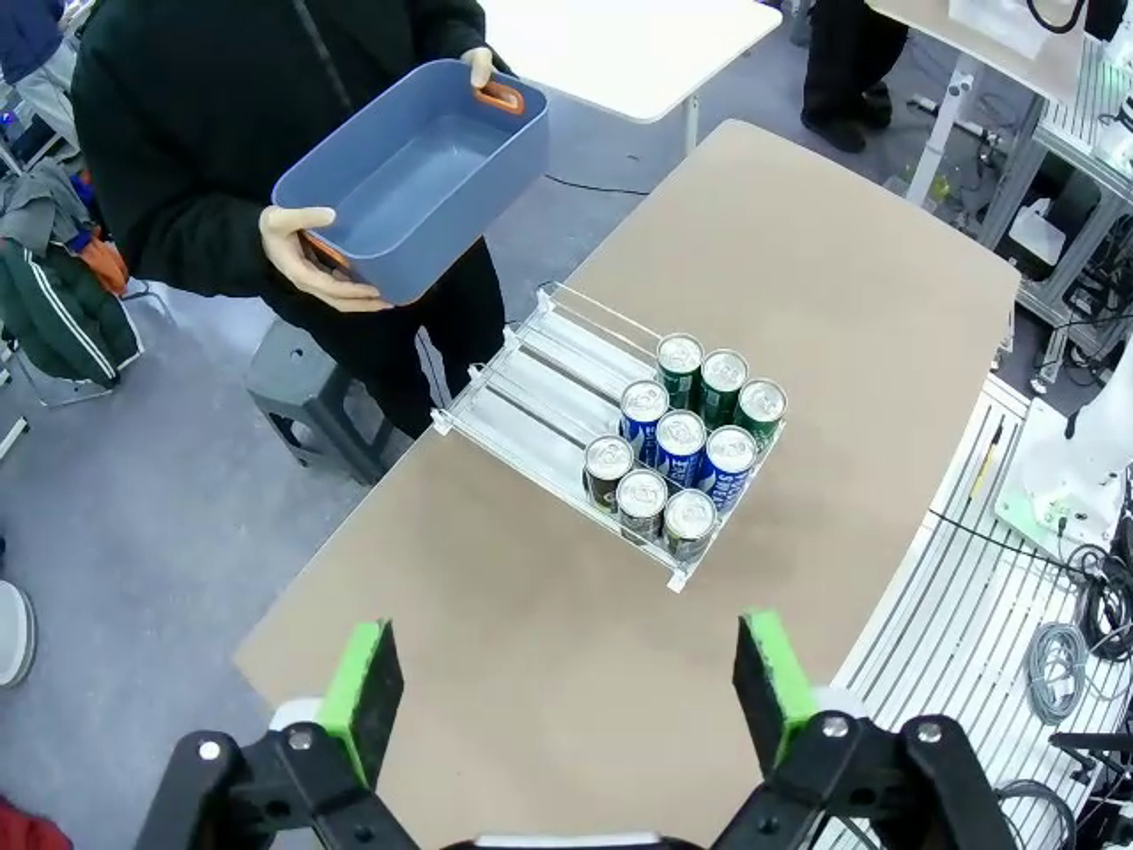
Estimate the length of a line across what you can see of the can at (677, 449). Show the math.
Physical span ≈ 4.7 cm
Edge pixels: (657, 449), (703, 449)
Span in pixels = 703 - 657 = 46 px
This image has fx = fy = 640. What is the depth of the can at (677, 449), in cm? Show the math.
Distance = focal length × physical span / span in pixels = 640 × 4.7 / 46 = 65.4 cm
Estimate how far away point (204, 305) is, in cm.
215.8
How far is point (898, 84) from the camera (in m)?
2.426
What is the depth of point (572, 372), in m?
0.843
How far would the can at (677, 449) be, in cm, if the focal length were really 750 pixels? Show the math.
Distance = focal length × physical span / span in pixels = 750 × 4.7 / 46 = 76.6 cm
